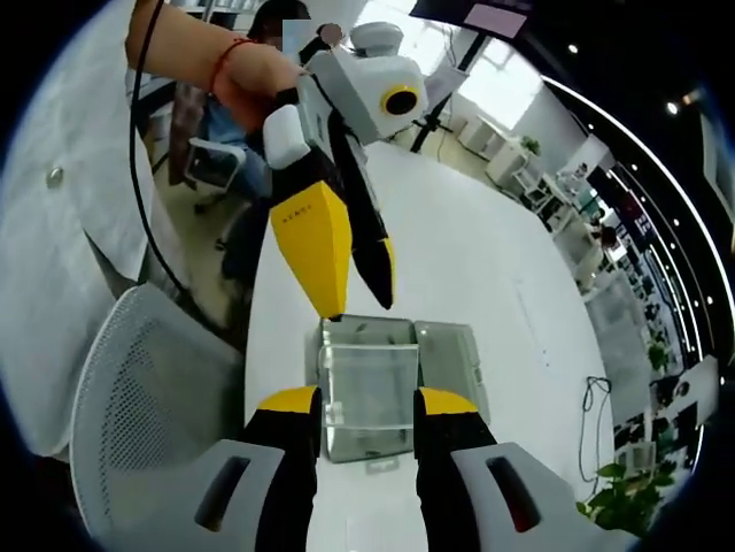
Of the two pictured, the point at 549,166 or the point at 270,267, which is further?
the point at 549,166

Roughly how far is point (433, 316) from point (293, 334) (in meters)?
0.216

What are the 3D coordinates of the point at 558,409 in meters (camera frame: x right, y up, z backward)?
(0.438, -0.295, -0.371)

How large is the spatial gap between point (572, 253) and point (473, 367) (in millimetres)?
1888

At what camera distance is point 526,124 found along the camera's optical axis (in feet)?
11.659

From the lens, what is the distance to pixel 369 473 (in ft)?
0.704

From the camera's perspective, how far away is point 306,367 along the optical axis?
0.855 feet

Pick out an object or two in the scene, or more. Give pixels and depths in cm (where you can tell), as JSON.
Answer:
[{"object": "box", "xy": [368, 442]}, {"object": "lid", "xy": [456, 358], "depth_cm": 31.6}]

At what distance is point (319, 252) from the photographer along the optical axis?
78mm

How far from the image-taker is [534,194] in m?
2.696

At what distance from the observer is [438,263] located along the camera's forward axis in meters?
0.447

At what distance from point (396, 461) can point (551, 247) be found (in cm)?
108.5

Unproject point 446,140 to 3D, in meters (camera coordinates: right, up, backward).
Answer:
(1.352, 2.444, -3.568)

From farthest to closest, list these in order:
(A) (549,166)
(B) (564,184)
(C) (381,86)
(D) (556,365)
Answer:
(A) (549,166) → (B) (564,184) → (D) (556,365) → (C) (381,86)

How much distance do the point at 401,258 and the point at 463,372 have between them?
21.4 cm

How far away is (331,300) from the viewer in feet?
0.267

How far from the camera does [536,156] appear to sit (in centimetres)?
279.7
